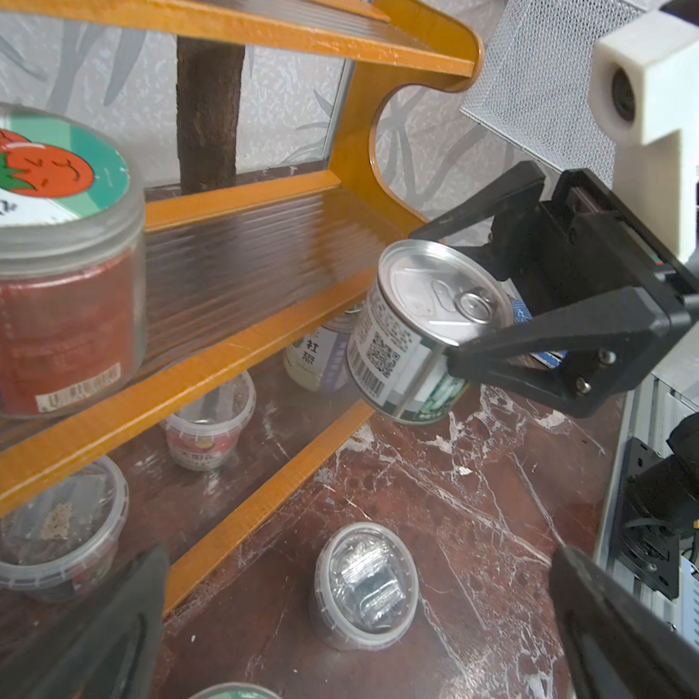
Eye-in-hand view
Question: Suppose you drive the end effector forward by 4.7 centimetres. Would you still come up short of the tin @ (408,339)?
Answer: yes

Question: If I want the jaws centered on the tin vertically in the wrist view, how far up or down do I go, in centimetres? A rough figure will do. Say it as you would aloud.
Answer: up one centimetre

